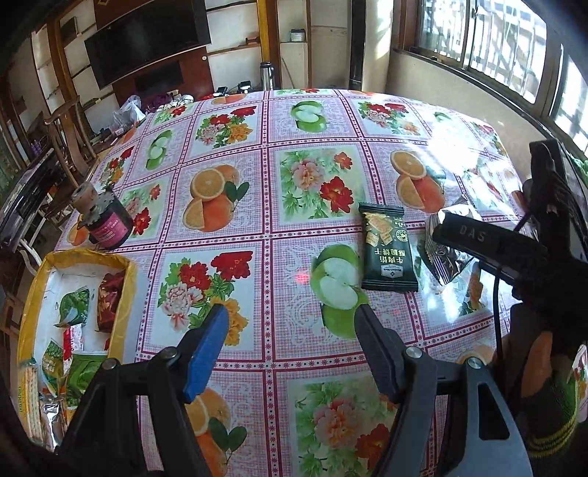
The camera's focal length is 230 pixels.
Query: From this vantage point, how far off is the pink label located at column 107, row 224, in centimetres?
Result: 19.7 cm.
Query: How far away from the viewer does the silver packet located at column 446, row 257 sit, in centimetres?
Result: 17.9 cm.
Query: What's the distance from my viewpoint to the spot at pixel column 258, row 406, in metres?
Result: 0.135 m.
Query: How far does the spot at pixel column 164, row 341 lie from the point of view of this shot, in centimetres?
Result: 16.4 cm.
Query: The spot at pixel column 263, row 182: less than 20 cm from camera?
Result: No.
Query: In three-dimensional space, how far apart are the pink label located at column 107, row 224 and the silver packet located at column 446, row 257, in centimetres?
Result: 36.2 cm.
